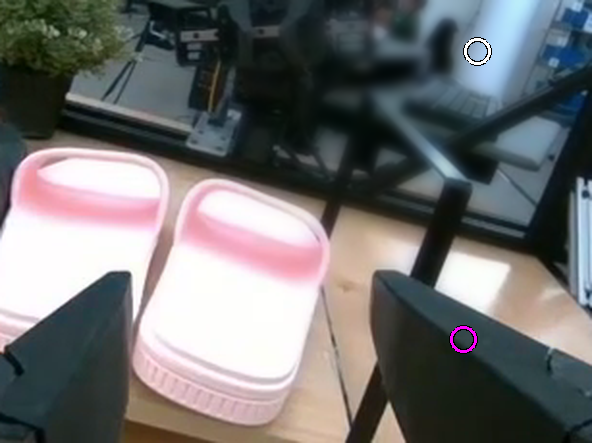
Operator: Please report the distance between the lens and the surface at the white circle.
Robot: 4.398 m.
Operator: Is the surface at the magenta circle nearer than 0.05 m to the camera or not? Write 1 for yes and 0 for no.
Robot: 0
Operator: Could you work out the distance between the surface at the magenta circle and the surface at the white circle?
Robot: 4.625 m.
